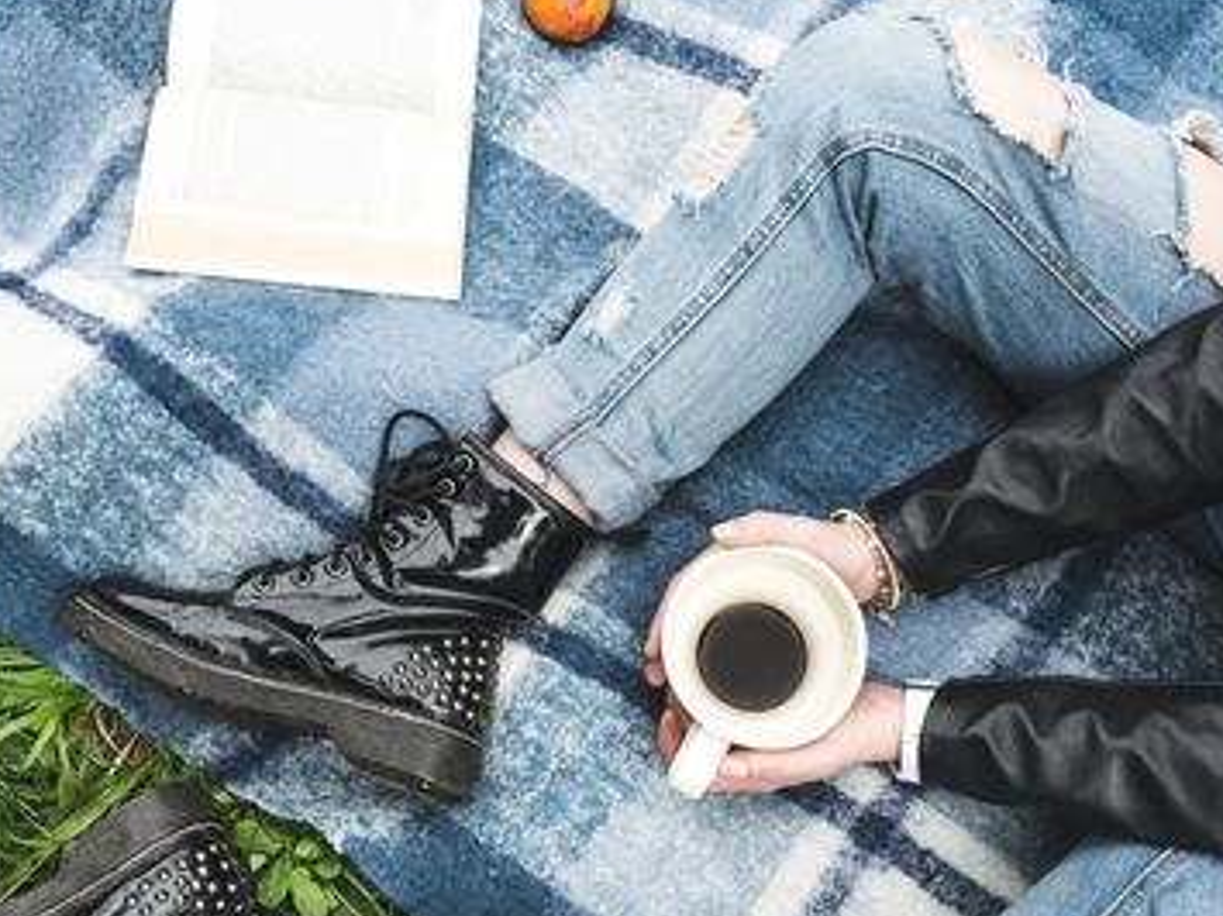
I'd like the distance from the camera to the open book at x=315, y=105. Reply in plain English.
Along the camera's viewing axis, the open book at x=315, y=105 is 138.2 centimetres out.

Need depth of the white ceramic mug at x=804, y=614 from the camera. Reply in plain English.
The distance from the camera to the white ceramic mug at x=804, y=614 is 119.4 centimetres.

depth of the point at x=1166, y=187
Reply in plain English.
The camera is separated from the point at x=1166, y=187 by 124.4 centimetres.

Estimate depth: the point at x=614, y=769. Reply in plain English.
Measured from the camera, the point at x=614, y=769 is 132.6 centimetres away.

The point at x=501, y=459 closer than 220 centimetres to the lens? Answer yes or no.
yes

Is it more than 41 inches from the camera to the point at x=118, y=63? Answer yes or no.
yes

